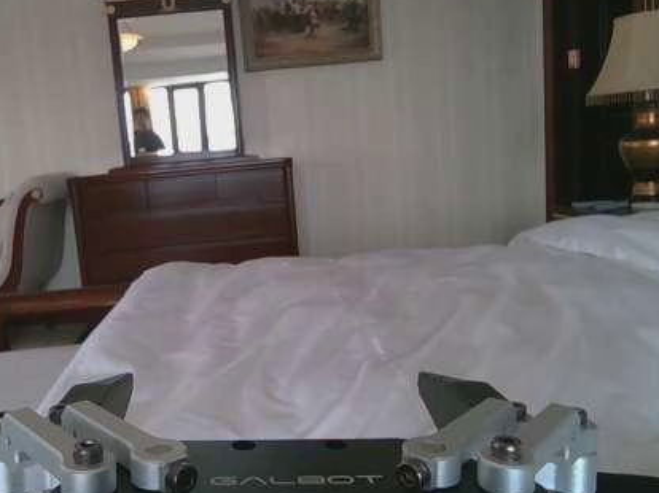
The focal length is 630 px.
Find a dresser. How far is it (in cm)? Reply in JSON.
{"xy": [220, 210], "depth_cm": 327.5}
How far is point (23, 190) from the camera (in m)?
2.984
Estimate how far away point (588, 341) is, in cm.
90.5
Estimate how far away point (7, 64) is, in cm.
359.5
